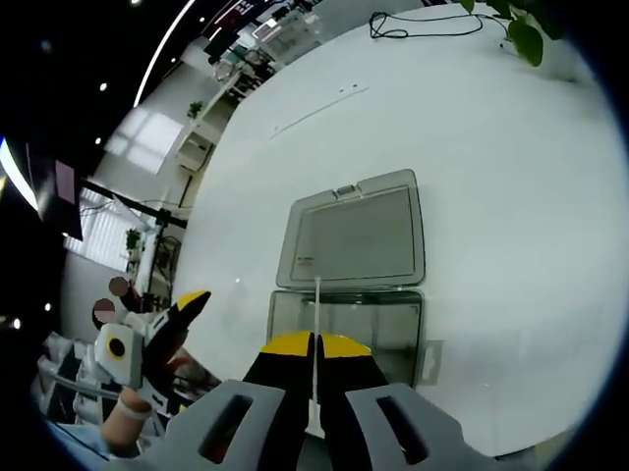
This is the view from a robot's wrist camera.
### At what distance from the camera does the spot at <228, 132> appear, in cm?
Approximately 82.1cm.

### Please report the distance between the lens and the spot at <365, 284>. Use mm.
Depth: 184mm.

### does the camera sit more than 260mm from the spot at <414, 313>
No

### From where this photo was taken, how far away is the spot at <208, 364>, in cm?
The spot at <208, 364> sits about 36.0cm away.

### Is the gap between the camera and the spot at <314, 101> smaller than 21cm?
No

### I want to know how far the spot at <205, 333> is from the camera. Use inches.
It's roughly 15.7in from the lens.

